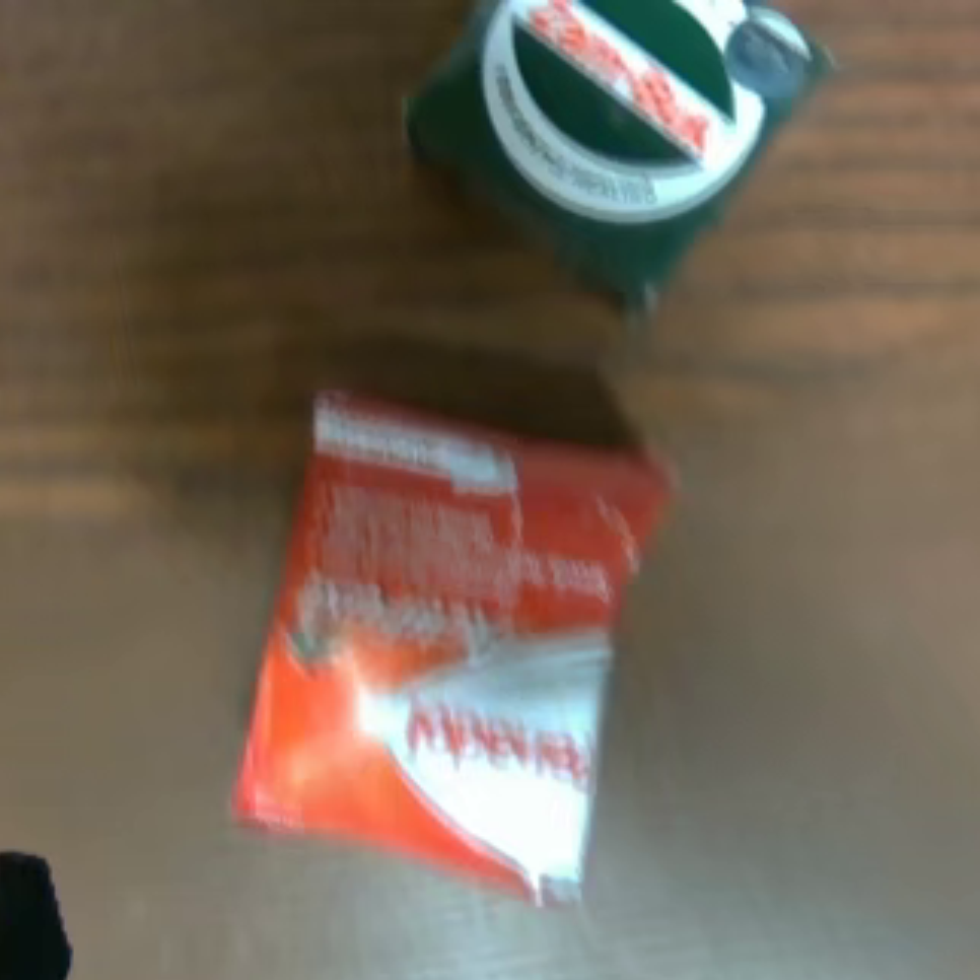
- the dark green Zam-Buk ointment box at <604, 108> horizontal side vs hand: Right
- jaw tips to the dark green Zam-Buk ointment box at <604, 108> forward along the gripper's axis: 14 centimetres
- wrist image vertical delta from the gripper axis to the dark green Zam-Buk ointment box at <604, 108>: Up 7 centimetres
